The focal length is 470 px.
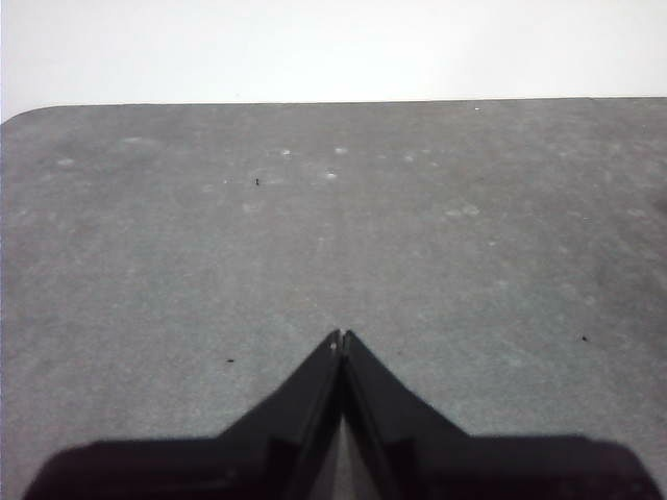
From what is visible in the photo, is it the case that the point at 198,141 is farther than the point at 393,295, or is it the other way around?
the point at 198,141

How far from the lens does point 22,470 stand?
8.75 inches

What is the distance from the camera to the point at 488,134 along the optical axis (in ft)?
2.011

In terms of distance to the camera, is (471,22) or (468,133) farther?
(471,22)

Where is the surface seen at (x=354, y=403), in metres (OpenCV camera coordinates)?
(0.003, 0.031, 0.096)

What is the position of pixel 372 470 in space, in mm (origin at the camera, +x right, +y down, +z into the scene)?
(5, 39, 84)

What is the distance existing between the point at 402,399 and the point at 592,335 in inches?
10.28

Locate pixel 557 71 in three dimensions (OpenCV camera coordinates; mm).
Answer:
(329, -275, 727)

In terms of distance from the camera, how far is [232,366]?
0.279 m

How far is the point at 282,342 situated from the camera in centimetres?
29.5

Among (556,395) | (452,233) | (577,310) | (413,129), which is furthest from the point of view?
(413,129)

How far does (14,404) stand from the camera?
0.253 meters

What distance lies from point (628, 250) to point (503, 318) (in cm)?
15.2

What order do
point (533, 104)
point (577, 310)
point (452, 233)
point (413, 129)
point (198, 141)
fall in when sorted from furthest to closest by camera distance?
point (533, 104) → point (413, 129) → point (198, 141) → point (452, 233) → point (577, 310)

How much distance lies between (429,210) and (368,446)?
1.222 ft

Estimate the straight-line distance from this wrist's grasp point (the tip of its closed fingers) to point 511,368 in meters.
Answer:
0.184

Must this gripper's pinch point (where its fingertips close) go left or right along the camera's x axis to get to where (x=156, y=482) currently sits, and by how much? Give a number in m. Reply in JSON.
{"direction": "left", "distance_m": 0.020}

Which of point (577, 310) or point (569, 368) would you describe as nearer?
point (569, 368)

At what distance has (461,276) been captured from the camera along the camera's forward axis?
35.5cm

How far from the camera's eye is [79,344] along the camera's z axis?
291 millimetres

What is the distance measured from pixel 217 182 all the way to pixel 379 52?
34.8cm

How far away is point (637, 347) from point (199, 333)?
27.4 centimetres

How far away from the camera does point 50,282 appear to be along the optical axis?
0.341m

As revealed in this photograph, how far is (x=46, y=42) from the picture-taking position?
2.088ft

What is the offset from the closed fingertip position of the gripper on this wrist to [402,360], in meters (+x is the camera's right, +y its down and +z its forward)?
(0.037, 0.039, 0.151)

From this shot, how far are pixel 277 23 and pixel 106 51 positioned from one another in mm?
237

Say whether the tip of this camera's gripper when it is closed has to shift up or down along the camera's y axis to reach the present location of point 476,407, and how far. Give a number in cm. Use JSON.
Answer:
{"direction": "down", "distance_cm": 5.8}
